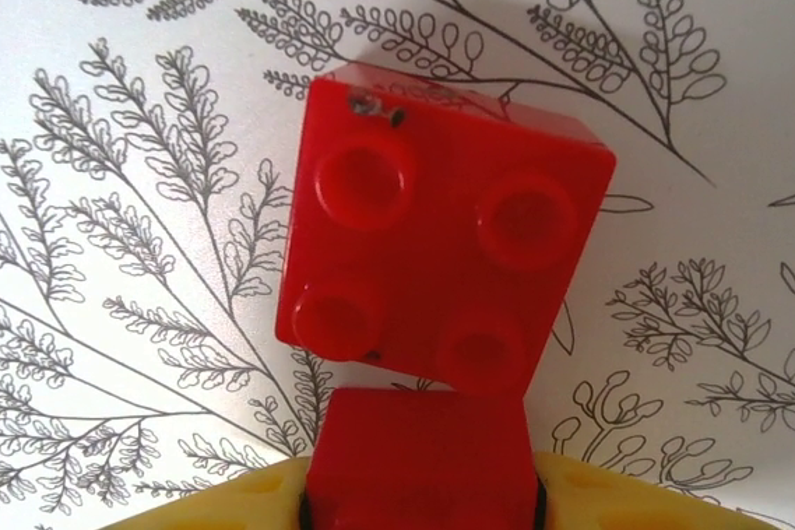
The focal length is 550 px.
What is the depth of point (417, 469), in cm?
7.8
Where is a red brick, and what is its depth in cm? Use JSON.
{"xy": [418, 490], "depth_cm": 7.7}
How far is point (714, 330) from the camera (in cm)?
8.2
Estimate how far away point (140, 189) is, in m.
0.080
